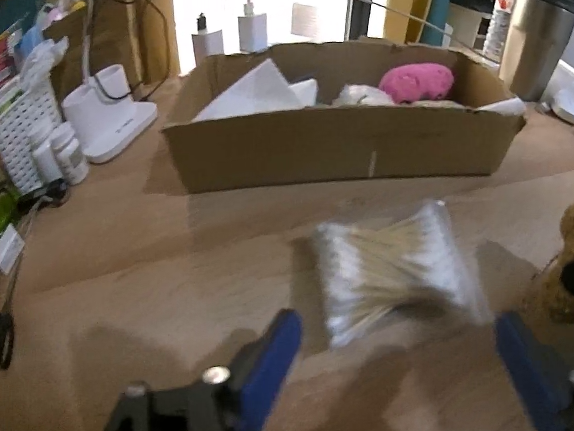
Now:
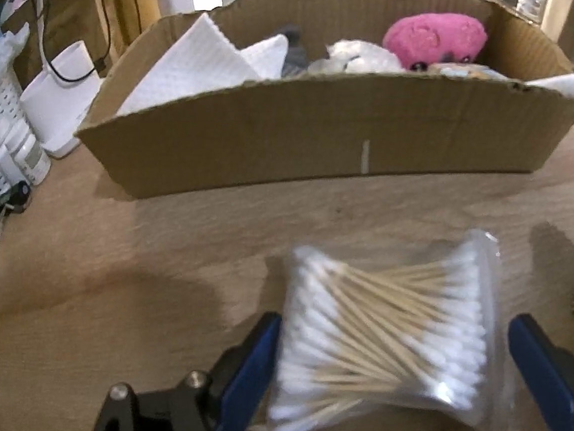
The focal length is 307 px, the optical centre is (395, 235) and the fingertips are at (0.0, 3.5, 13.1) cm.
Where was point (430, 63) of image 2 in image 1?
[412, 101]
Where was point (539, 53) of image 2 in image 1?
[492, 89]
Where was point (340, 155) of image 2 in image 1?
[354, 162]
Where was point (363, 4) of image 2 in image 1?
[363, 57]
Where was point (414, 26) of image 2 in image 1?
[401, 74]
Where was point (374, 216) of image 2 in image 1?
[380, 202]
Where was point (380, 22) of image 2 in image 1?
[376, 71]
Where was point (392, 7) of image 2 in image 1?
[384, 59]
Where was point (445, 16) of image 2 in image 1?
[422, 66]
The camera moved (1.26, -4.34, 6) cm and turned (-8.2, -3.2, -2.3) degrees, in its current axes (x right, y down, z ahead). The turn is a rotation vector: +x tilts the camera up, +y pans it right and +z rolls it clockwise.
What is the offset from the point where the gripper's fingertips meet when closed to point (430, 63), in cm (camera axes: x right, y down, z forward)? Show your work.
In image 1: (412, 101)
Lens distortion: too large to triangulate
Depth by eye ≈ 17.3 cm
Right of the camera ≈ 2.2 cm
Down from the camera ≈ -11.0 cm
Offset = (right, down, depth) − fingertips = (2.2, -11.0, 17.3) − (0.0, 3.5, 13.1) = (2.2, -14.5, 4.2) cm
Would closing now pinch that exact spot? no
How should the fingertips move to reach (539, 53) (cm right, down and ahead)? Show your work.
In image 1: (492, 89)
Lens distortion: too large to triangulate
Depth by eye ≈ 15.6 cm
Right of the camera ≈ 9.3 cm
Down from the camera ≈ -11.7 cm
Offset = (right, down, depth) − fingertips = (9.3, -11.7, 15.6) − (0.0, 3.5, 13.1) = (9.3, -15.2, 2.5) cm
Would closing now pinch that exact spot? no
